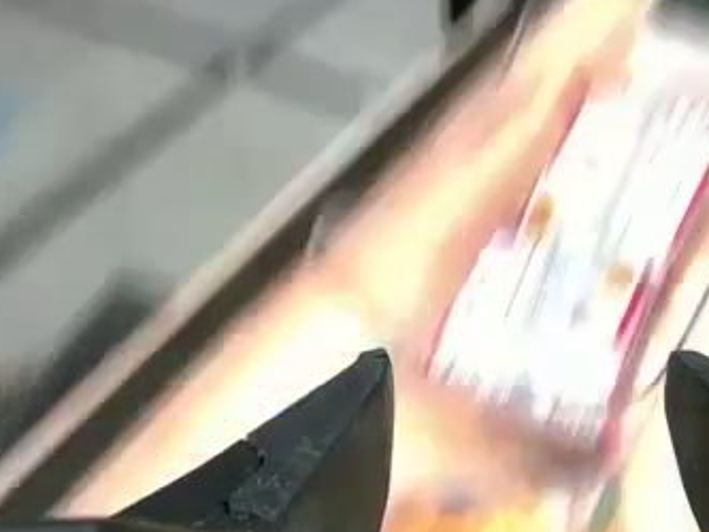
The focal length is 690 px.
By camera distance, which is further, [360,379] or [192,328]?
[192,328]

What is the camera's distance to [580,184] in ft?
1.509

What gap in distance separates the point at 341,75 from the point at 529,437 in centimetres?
179.0

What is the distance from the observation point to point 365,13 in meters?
2.220

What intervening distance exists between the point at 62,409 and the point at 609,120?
0.401 meters

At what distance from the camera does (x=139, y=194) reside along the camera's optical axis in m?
1.814

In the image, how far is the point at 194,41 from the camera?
224.6 centimetres

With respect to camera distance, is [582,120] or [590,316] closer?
[590,316]

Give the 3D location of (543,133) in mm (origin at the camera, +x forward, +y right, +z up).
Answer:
(498, 142, 99)

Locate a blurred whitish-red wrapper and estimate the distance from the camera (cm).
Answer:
(601,258), 41.7 cm

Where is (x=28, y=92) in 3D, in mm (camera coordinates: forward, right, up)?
(2180, -933, 507)

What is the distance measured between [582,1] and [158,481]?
1.685 feet

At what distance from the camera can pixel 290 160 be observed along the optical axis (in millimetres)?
1803

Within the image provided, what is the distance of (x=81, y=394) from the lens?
40.0 centimetres

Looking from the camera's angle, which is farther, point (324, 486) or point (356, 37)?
point (356, 37)

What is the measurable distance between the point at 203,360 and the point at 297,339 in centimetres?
5.5

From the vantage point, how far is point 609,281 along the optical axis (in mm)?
404

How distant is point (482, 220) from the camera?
458 mm
